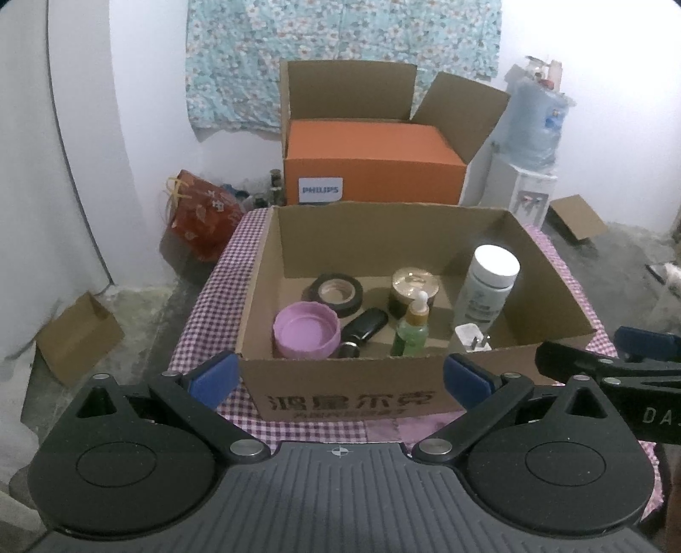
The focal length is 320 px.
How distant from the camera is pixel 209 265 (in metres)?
1.161

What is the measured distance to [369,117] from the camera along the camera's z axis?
94.3 centimetres

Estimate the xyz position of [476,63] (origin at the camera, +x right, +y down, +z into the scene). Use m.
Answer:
(0.572, -0.938, 1.058)

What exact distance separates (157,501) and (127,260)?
120.3 cm

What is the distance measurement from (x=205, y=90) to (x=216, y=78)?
0.071 m

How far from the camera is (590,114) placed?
115.4 centimetres

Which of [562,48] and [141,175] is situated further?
[562,48]

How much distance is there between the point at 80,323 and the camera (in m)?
0.832

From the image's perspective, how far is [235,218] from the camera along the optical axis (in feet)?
3.359

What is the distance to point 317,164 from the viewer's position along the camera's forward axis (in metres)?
0.638

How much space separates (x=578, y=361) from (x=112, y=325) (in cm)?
110.0

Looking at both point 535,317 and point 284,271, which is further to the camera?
point 284,271

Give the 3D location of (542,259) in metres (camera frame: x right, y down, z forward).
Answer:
(0.216, -0.024, 0.299)

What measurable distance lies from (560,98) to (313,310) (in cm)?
135.6

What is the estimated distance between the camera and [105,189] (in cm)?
78.3

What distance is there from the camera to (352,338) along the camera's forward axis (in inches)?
12.94

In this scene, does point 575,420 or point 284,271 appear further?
point 284,271

